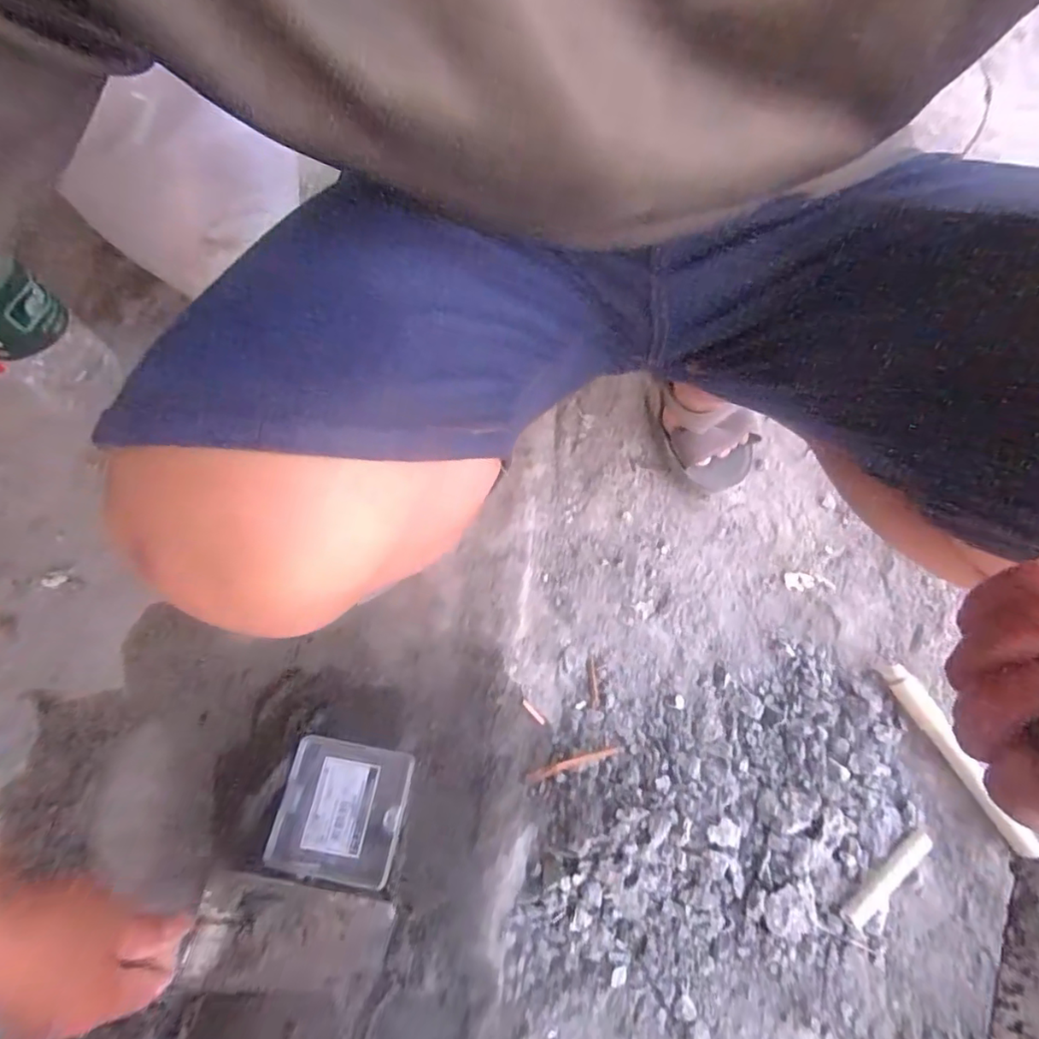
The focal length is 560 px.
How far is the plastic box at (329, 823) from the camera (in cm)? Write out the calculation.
Edge pixels: (356, 743), (323, 882)
Physical size ≈ 12.3 cm
Apparent size = √((356 − 323)² + (882 − 743)²) = 143 px
Distance = focal length × physical size / apparent size = 560 × 12.3 / 143 = 48.2 cm
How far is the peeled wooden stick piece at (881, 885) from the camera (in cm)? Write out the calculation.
Edge pixels: (928, 834), (849, 925)
Physical size ≈ 10.6 cm
Apparent size = √((928 − 849)² + (925 − 834)²) = 121 px
Distance = focal length × physical size / apparent size = 560 × 10.6 / 121 = 49.1 cm
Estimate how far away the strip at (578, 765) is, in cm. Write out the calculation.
Edge pixels: (527, 779), (620, 748)
Physical size ≈ 9.2 cm
Apparent size = √((620 − 527)² + (779 − 748)²) = 98 px
Distance = focal length × physical size / apparent size = 560 × 9.2 / 98 = 52.6 cm
